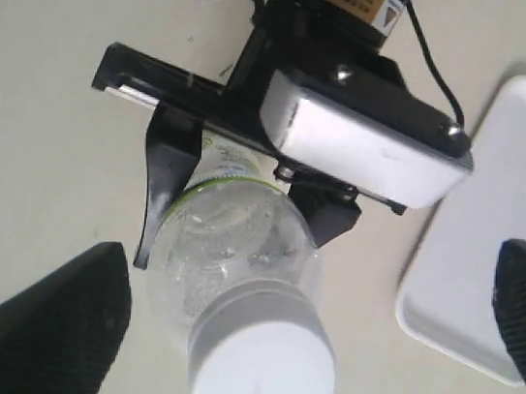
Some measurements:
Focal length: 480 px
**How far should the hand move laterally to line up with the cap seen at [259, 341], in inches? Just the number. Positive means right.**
-0.6

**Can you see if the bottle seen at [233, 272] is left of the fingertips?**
yes

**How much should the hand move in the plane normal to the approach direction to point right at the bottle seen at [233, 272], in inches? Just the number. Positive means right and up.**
(-1.0, -0.9)

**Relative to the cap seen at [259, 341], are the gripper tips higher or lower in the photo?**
higher

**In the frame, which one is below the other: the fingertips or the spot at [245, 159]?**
the fingertips

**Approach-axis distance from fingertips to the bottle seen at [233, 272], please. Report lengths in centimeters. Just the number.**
3.3

